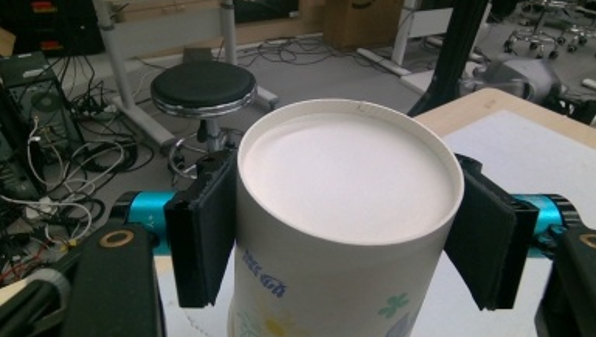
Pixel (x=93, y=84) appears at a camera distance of 1.90 meters.
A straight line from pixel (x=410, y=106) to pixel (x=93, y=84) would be 1.79 meters long.
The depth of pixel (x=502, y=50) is 2.67 meters.
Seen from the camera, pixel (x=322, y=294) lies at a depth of 0.08 meters.
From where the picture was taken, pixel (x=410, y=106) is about 1.90 meters away.
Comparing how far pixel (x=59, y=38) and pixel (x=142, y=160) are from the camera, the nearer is pixel (x=142, y=160).
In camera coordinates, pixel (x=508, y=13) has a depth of 3.49 meters.
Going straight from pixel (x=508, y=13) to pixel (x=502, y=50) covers 1.22 meters.
